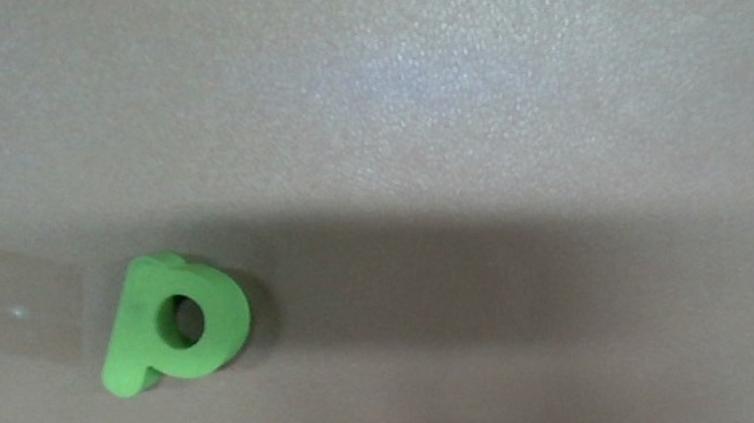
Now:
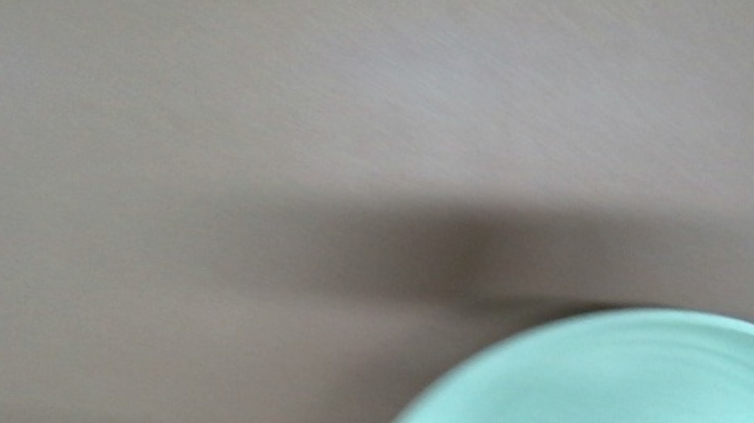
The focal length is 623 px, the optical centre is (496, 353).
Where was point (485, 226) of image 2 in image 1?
out of view
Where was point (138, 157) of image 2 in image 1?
out of view
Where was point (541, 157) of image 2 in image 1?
out of view
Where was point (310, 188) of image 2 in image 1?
out of view
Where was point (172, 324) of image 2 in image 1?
out of view
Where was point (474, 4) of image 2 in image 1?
out of view
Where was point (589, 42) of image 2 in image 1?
out of view
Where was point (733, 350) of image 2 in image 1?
out of view
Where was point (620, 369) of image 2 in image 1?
out of view
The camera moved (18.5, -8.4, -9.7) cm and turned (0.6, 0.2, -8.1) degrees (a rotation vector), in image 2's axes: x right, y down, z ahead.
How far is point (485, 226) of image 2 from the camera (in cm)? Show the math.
Same point in image 1: out of view, so can't triangulate
Depth by eye ≈ 20.1 cm
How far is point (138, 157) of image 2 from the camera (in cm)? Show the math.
Same point in image 1: out of view, so can't triangulate
Depth by eye ≈ 19.6 cm
